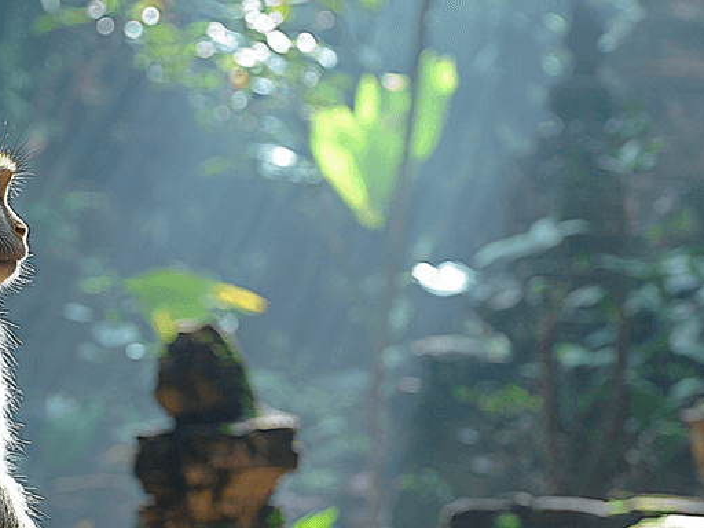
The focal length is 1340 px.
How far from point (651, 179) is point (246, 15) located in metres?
6.77

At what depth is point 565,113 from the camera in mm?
15931

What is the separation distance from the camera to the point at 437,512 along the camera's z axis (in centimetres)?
1561

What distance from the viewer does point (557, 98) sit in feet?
52.5

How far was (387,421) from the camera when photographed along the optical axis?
20315 mm

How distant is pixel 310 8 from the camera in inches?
806

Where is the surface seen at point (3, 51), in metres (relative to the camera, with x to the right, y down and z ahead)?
(-4.57, -2.76, 17.91)

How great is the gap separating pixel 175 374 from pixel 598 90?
11.0 meters

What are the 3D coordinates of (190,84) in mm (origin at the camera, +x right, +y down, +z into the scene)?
(-2089, -2299, 17605)

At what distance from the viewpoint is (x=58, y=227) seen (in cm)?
1897

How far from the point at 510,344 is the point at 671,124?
5514 mm

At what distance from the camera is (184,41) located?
16.1 m

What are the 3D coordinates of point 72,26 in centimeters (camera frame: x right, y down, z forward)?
(-378, -318, 1845)

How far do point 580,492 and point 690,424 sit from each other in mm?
4042

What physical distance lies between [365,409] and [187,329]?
49.9ft

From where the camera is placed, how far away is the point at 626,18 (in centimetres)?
2059

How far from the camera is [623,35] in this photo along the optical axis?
19.8 metres
